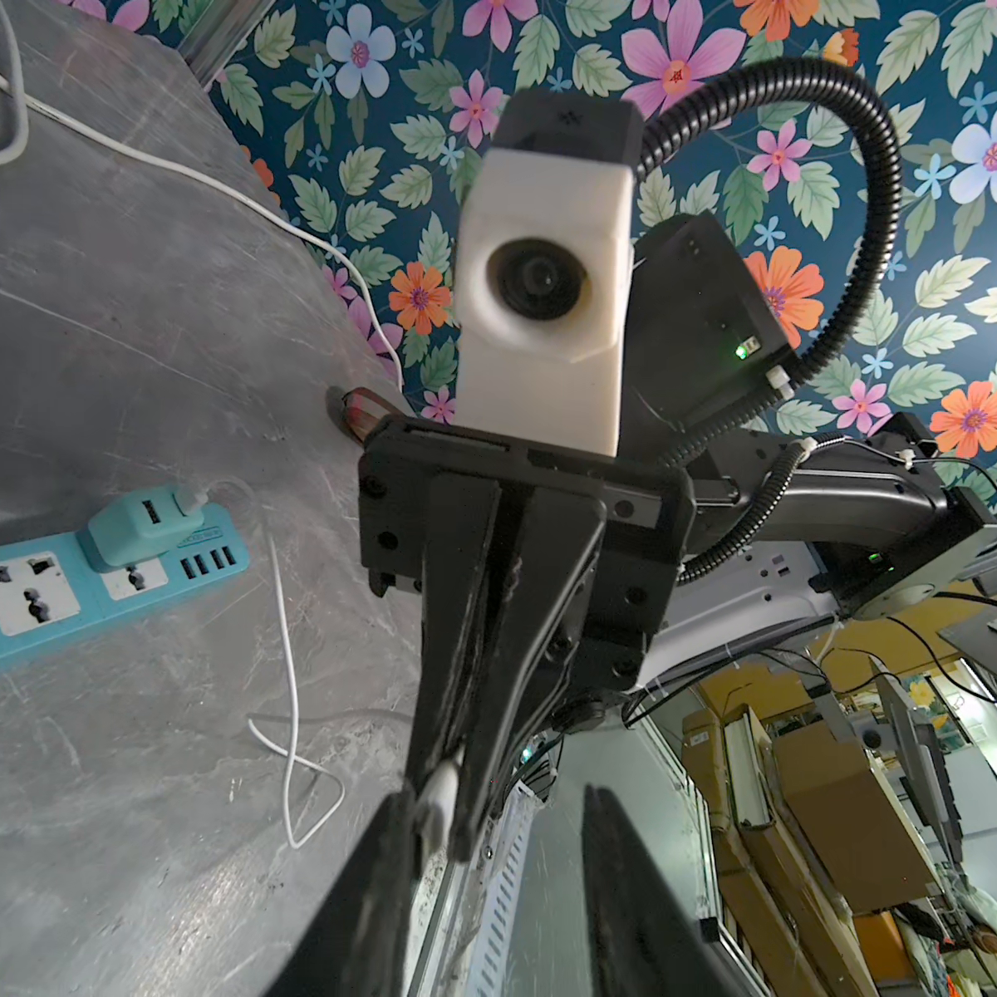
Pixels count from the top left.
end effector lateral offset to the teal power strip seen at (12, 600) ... left 9.2 inches
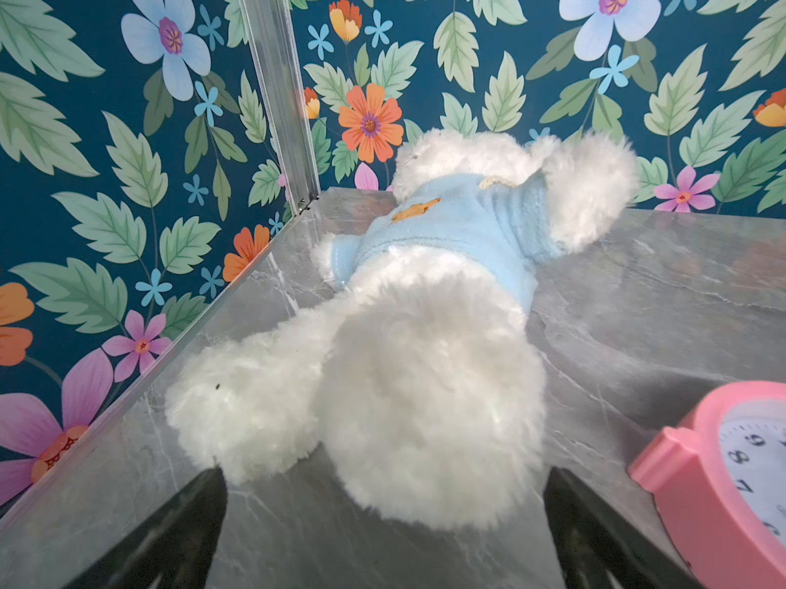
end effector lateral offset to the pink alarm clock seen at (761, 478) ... right 5.9 inches
